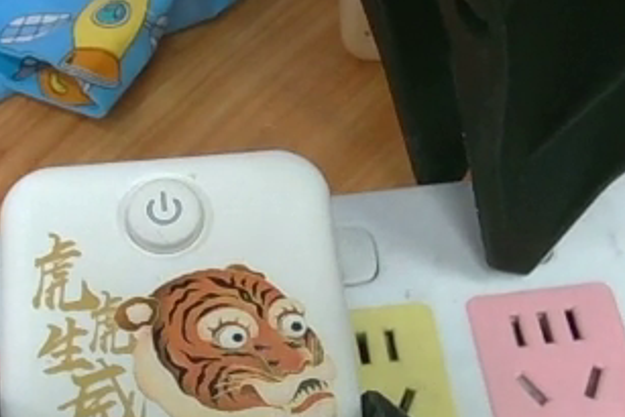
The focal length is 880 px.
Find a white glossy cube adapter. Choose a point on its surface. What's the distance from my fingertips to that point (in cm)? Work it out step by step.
Where the fingertips would meet: pixel (190, 407), depth ≈ 14.9 cm
White glossy cube adapter: pixel (176, 330), depth ≈ 13.4 cm
Ahead = object depth - fingertip depth = 13.4 - 14.9 = -1.5 cm
Right of the fingertips ≈ -0.2 cm
Down from the fingertips ≈ -1.3 cm
Distance = √(ahead² + right² + down²) = √((-1.5)² + (-0.2)² + (-1.3)²) = 2.0 cm
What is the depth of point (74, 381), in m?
0.13
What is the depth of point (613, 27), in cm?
15.9
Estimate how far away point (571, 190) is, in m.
0.19
